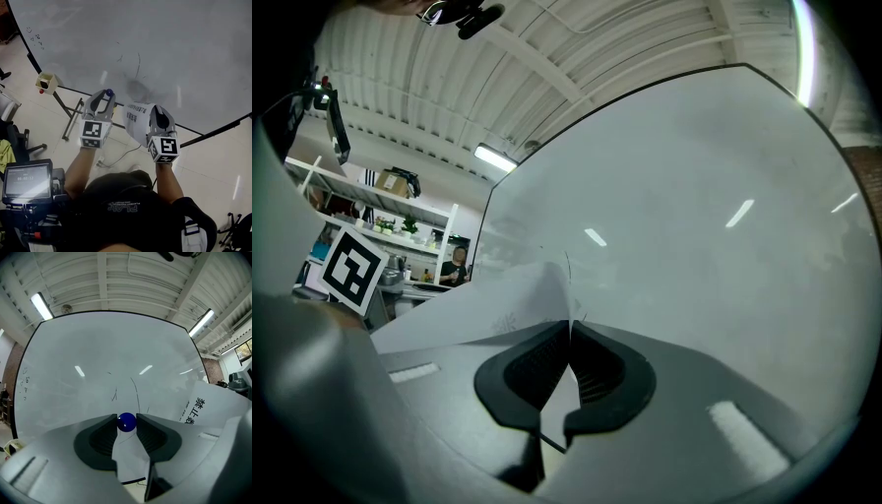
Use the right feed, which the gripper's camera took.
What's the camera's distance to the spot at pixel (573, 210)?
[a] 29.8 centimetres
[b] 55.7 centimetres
a
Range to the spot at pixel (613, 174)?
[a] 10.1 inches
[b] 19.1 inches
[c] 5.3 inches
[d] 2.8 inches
a
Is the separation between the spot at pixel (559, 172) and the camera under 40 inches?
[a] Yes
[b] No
a
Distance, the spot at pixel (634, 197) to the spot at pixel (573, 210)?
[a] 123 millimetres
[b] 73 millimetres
a
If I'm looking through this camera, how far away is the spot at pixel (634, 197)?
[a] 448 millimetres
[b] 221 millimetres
b
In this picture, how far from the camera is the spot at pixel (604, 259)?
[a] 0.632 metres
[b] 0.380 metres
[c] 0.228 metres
c
